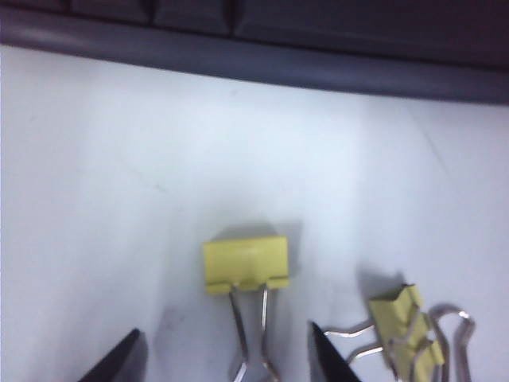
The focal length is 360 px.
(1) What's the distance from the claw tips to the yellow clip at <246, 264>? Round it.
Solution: 0.02 m
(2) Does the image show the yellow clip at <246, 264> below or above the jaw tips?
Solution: above
